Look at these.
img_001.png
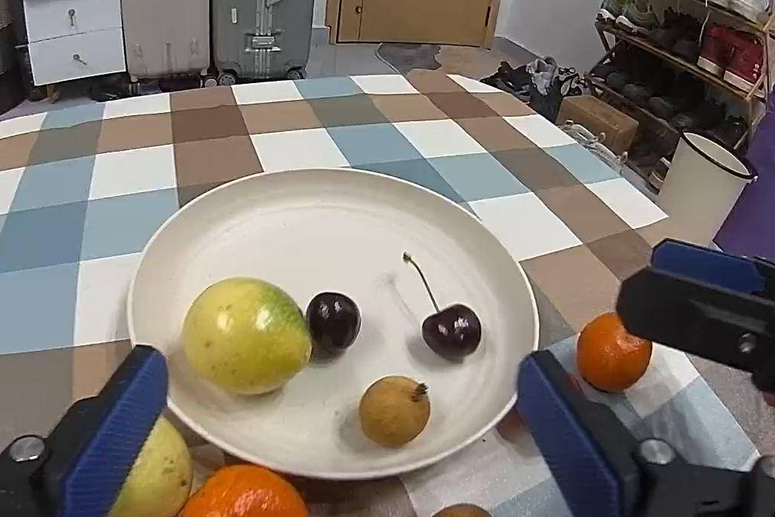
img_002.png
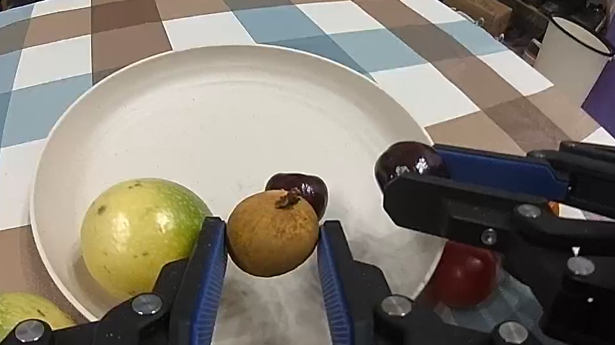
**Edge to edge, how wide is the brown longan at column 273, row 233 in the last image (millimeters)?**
28

